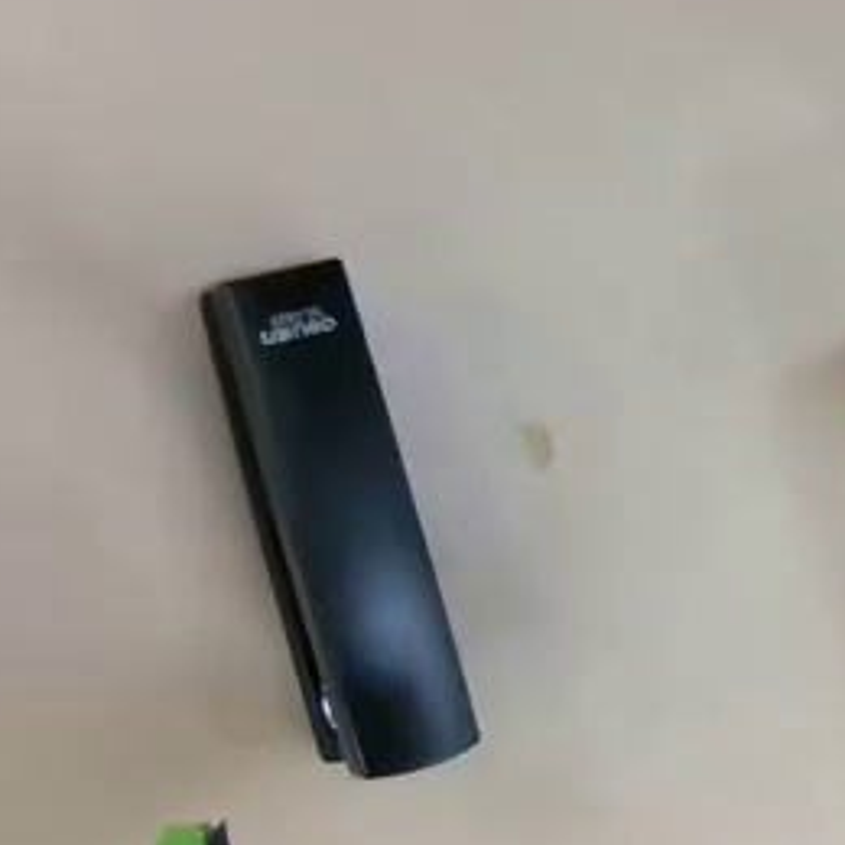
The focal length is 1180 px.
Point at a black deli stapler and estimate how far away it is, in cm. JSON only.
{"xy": [349, 563], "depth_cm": 24.2}
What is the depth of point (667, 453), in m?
0.313
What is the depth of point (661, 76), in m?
0.302
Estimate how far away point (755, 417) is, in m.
0.318
